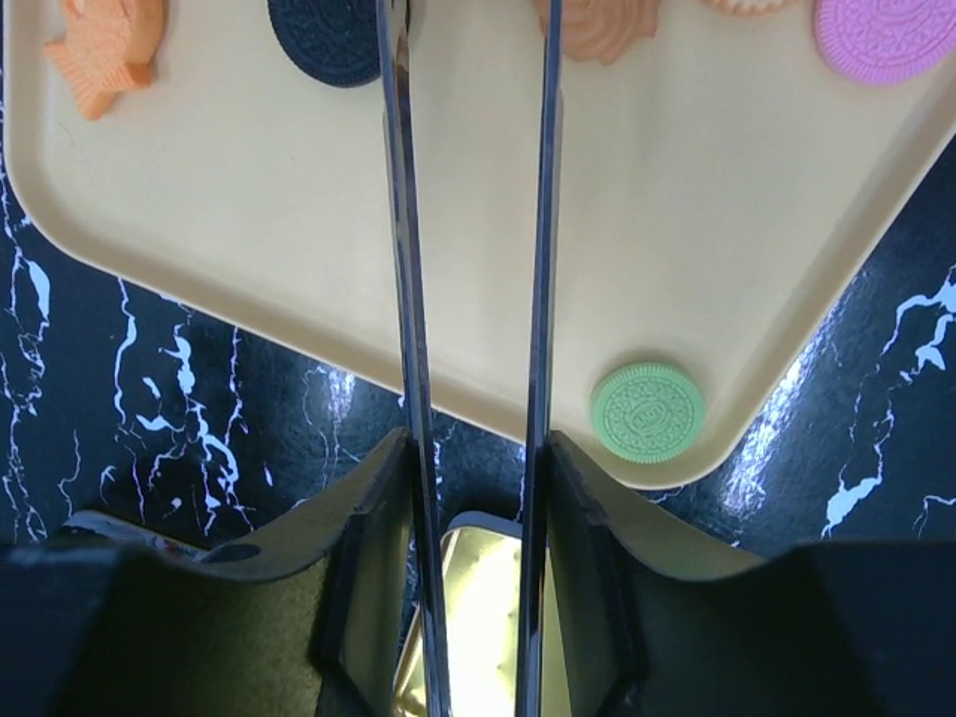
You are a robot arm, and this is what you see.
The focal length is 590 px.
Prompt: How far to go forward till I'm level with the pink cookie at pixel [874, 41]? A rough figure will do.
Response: 0.11 metres.

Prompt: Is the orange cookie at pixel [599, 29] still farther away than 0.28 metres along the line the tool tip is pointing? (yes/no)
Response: No.

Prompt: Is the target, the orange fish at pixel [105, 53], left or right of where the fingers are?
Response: Left.

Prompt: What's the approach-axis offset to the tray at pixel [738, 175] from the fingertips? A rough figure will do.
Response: 0.10 metres.

